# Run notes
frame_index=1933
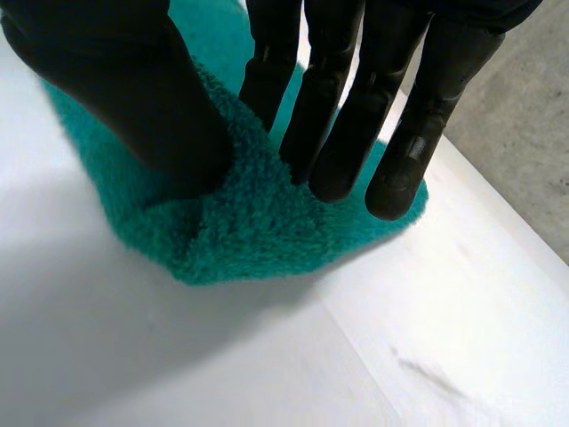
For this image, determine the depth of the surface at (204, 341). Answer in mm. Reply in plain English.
Looking through the camera, the surface at (204, 341) is about 118 millimetres away.

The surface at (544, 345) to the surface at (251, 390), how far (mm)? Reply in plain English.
From the surface at (544, 345) to the surface at (251, 390) it is 273 millimetres.

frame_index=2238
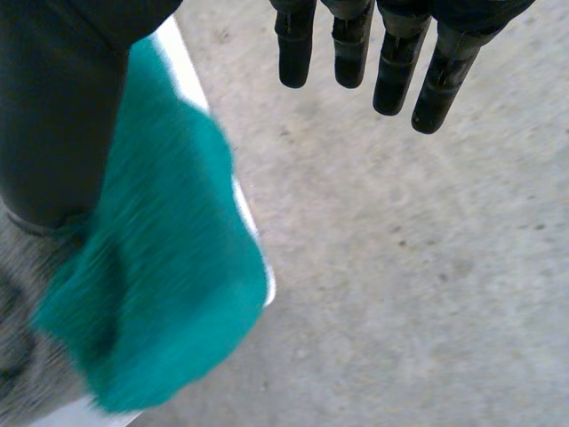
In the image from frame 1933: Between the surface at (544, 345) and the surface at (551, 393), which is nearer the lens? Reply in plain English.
In the depth comparison of the surface at (551, 393) and the surface at (544, 345), the closer one is the surface at (551, 393).

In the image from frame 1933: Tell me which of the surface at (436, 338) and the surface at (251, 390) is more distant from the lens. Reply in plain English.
Of the surface at (436, 338) and the surface at (251, 390), the one farther from the camera is the surface at (436, 338).

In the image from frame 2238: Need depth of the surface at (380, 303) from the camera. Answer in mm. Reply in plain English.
The surface at (380, 303) sits 534 millimetres from the camera.

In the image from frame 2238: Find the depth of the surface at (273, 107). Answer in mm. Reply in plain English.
By my estimate, the surface at (273, 107) is 577 millimetres from the camera.

